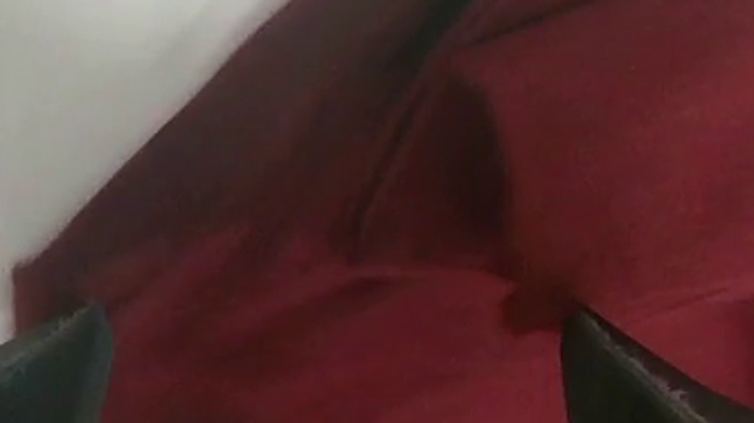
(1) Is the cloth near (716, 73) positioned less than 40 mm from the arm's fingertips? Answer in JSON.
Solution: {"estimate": false}
